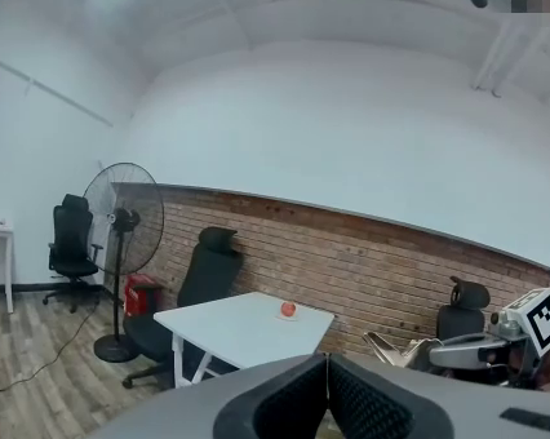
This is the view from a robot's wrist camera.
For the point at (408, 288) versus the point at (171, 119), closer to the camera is the point at (408, 288).
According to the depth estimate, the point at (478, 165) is 83.6 cm from the camera.
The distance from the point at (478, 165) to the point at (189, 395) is 159.0 cm.
